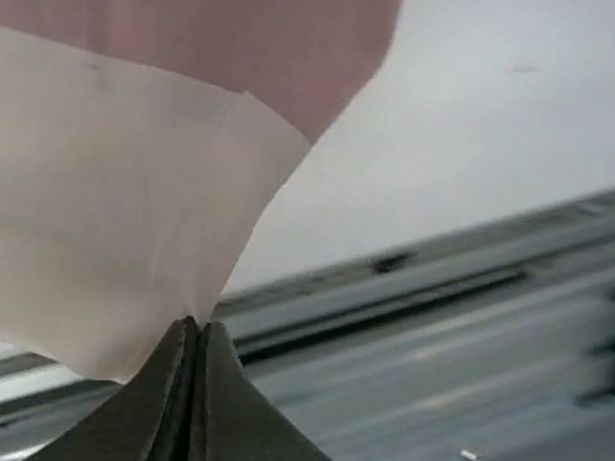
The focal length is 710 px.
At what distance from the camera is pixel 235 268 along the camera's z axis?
9.13 inches

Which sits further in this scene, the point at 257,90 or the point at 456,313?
the point at 456,313

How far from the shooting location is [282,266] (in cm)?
23.9

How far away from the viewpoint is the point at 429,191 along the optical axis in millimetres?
250

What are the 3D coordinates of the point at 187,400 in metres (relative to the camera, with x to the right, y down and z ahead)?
(-0.017, 0.024, 0.098)

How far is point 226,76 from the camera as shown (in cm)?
20.8

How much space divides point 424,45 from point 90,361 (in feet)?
0.47

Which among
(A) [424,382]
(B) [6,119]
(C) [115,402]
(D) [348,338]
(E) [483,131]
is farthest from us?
(A) [424,382]

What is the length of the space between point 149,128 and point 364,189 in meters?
0.08

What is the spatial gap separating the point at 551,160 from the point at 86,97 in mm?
167

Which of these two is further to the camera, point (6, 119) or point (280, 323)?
point (280, 323)

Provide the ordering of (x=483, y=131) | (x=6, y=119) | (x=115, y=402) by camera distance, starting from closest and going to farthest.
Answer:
(x=115, y=402)
(x=6, y=119)
(x=483, y=131)

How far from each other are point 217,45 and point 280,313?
0.10m

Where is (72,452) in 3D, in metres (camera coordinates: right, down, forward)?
(-0.027, 0.025, 0.077)

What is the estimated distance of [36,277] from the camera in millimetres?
201

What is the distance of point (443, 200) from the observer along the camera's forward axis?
25.5 centimetres

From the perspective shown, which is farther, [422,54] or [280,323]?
[280,323]

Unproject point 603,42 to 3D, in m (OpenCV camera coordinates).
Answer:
(0.099, -0.064, 0.251)

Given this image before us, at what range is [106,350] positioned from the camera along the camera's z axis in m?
0.22

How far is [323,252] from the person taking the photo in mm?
244

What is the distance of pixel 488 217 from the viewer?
0.27 meters

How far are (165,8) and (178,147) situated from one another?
4.1 centimetres

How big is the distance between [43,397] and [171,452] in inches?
6.44
